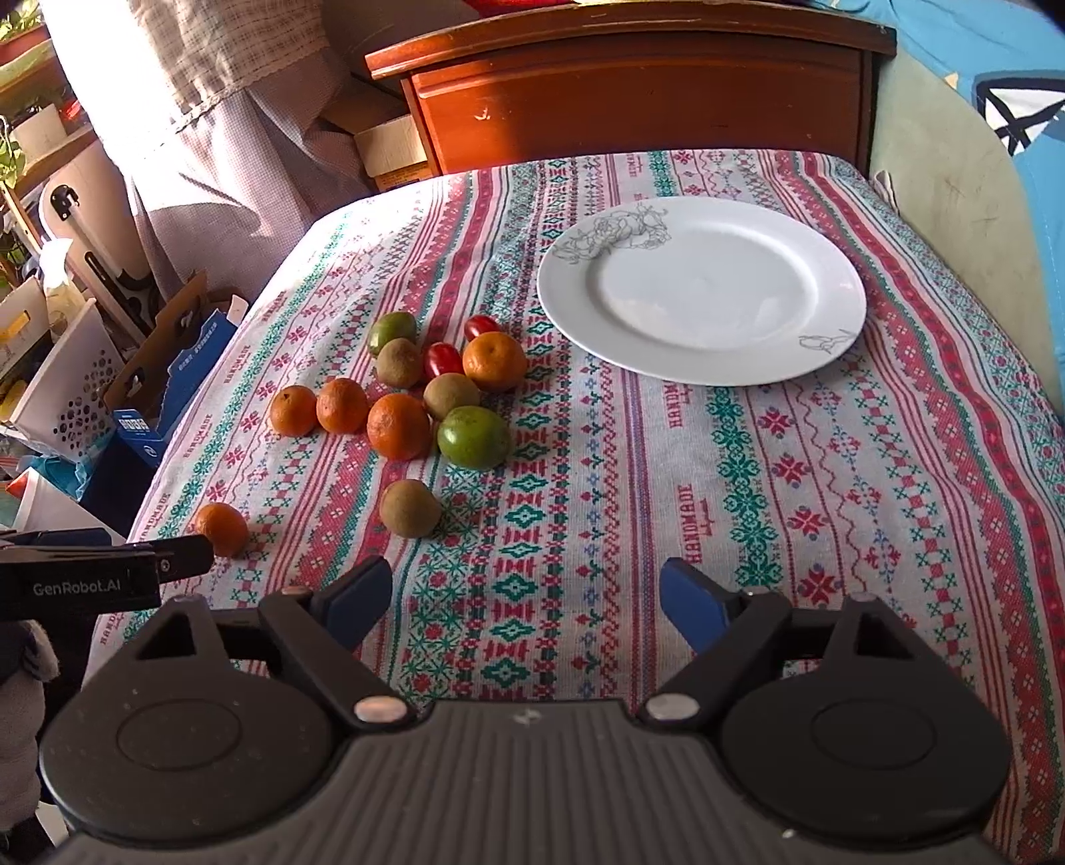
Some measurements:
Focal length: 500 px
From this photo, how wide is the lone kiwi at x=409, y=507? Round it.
About 0.03 m.
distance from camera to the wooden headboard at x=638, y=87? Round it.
0.35 m.
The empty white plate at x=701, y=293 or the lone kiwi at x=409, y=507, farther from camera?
The empty white plate, it's more distant.
